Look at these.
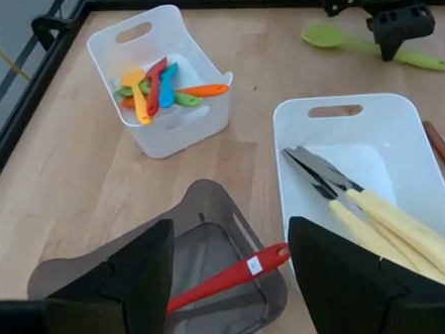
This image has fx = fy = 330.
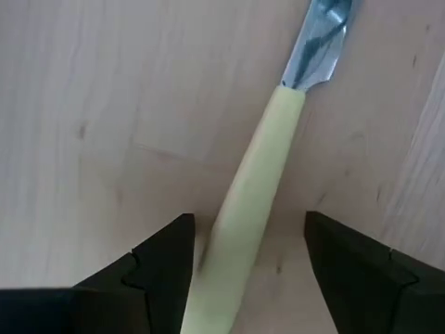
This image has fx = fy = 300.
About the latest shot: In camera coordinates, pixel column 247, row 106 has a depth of 10 cm.
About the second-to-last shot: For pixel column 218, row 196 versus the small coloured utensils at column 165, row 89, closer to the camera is pixel column 218, row 196.
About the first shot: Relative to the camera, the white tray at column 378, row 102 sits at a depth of 36 cm.
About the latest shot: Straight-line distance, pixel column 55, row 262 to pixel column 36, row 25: 8 cm.
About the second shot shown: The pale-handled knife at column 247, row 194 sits 11 cm from the camera.
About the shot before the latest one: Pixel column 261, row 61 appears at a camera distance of 51 cm.
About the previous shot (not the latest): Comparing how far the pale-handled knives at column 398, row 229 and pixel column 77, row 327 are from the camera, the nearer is pixel column 77, row 327.
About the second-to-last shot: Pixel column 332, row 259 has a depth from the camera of 8 cm.
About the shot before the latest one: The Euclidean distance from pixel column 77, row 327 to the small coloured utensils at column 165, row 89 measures 35 cm.
